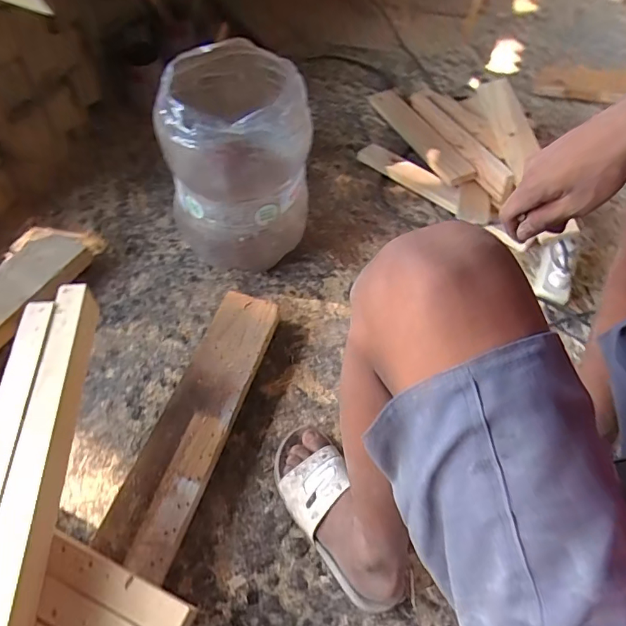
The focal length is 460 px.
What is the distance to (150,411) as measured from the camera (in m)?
0.73

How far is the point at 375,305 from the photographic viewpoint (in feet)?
1.02

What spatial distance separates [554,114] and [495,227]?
2.135 ft

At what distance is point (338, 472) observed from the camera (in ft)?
2.06

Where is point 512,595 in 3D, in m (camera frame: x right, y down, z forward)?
(0.115, 0.163, 0.265)

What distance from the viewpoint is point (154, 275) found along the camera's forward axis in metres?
0.89

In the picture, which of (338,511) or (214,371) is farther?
(214,371)

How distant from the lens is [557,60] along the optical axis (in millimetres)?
1558

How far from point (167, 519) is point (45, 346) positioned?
0.903ft

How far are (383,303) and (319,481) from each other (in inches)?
15.77

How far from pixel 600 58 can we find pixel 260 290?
1556mm

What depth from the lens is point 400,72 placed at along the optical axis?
144.5cm

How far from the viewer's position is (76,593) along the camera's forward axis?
0.49 metres

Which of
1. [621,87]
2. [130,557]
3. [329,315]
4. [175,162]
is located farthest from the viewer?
[621,87]

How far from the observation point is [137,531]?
22.93 inches

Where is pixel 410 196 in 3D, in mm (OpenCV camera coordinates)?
(231, -276, 1091)

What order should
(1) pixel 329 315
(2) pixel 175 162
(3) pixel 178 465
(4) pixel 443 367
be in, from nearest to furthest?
(4) pixel 443 367
(3) pixel 178 465
(2) pixel 175 162
(1) pixel 329 315

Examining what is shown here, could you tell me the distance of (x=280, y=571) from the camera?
61.4 centimetres

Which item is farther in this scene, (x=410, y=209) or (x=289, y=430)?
(x=410, y=209)

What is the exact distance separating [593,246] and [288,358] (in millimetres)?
677

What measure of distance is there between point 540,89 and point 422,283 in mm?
1519

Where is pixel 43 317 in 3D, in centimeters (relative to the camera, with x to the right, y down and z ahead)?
(-36.1, 0.6, 61.6)

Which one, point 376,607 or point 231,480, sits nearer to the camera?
point 376,607
